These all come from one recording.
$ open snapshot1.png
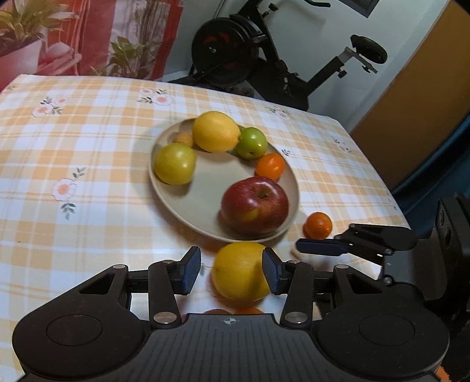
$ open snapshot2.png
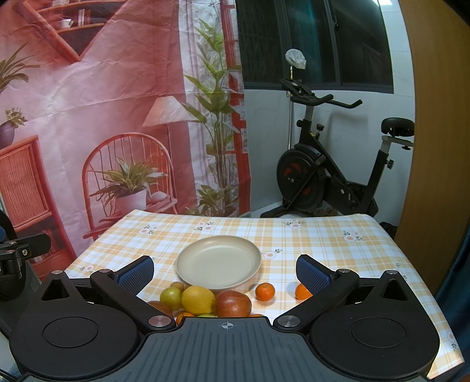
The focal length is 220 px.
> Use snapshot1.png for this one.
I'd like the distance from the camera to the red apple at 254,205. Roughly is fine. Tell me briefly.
Somewhere near 203 mm.
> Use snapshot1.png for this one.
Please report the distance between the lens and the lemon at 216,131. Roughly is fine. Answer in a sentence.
Its depth is about 269 mm.
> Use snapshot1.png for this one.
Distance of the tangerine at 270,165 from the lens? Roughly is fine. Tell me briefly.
Looks like 294 mm.
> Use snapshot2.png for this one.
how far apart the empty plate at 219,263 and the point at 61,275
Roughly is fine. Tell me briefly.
Best guess: 455 mm.
